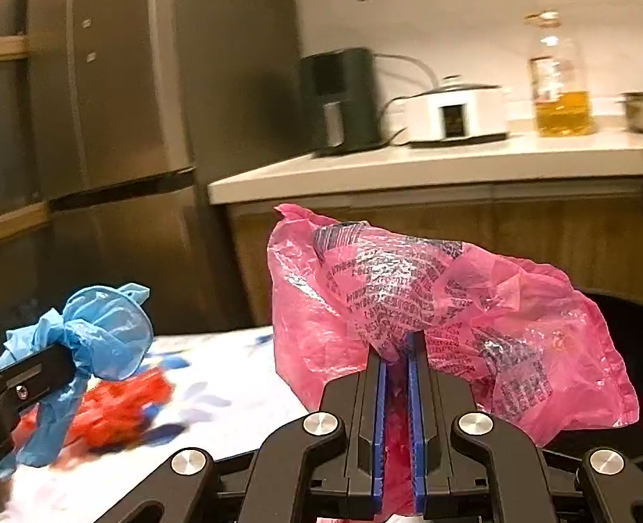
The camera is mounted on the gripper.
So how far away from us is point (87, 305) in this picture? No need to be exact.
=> 7 inches
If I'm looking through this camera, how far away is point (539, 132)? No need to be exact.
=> 39 inches
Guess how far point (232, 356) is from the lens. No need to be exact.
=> 21 inches
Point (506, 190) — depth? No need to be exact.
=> 29 inches
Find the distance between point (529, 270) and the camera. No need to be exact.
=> 5 inches
